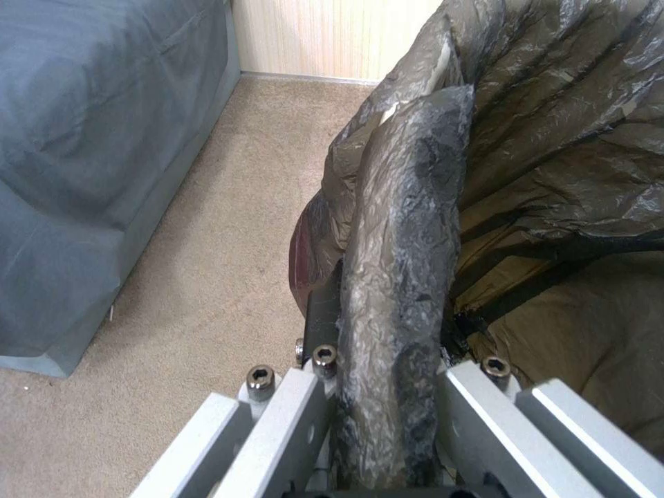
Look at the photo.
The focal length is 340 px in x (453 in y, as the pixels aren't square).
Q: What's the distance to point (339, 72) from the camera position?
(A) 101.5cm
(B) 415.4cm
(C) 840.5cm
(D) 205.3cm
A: (A)
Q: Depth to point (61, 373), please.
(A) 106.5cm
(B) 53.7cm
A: (B)
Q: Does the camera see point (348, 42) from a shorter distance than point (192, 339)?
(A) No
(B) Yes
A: (A)
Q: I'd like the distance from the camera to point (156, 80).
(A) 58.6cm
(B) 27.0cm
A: (A)
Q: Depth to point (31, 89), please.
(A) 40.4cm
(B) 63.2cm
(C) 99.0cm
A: (A)
